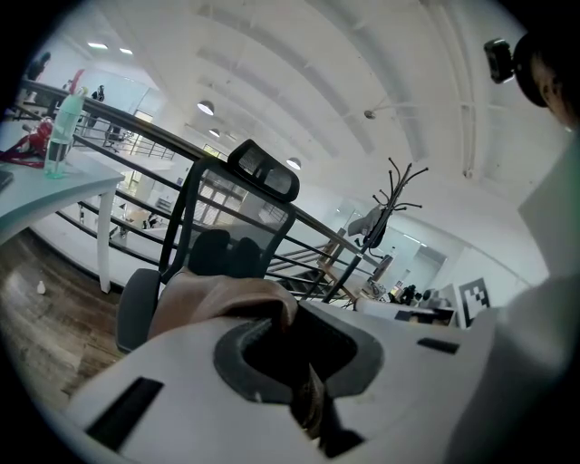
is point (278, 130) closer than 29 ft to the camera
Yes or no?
Yes.
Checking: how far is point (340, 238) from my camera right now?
I'd say 4.2 ft.
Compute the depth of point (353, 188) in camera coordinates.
It's 11.9 ft away.
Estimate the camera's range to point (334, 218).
I'd estimate 13.2 ft.
